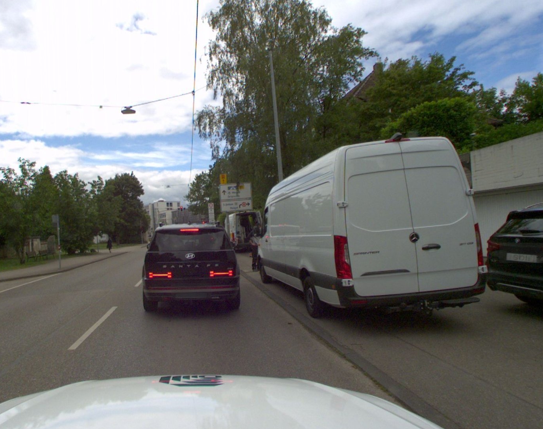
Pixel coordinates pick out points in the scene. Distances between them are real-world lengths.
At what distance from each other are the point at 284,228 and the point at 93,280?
8019 millimetres

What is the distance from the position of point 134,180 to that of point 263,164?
4383 centimetres

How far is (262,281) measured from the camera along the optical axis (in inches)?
434

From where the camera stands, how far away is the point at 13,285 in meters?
12.7

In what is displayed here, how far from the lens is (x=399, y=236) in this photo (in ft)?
18.1

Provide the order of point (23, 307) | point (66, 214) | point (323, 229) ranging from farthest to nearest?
point (66, 214) > point (23, 307) > point (323, 229)

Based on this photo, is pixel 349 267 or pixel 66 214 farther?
pixel 66 214

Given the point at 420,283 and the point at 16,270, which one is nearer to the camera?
the point at 420,283

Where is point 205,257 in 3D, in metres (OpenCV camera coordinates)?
(-1.19, 0.76, 6.60)

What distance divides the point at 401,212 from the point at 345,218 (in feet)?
2.41

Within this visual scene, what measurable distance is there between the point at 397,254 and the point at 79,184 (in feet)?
106

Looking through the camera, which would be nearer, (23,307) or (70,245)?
(23,307)

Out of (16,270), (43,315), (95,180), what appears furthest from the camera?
(95,180)

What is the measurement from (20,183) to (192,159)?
34.8ft

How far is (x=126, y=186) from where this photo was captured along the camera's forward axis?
186 ft

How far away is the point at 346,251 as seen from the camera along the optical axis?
5.45 meters

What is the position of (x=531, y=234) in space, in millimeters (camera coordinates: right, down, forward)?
(3399, 285, 6133)

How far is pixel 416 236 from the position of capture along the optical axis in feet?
18.1

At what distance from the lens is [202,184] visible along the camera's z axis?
6359cm

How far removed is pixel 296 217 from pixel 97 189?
32159 millimetres

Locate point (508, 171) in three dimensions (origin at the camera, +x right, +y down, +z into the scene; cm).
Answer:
(651, -120, 1285)

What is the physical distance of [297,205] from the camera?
7.23 meters

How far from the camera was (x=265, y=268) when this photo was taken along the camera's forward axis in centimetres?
1056
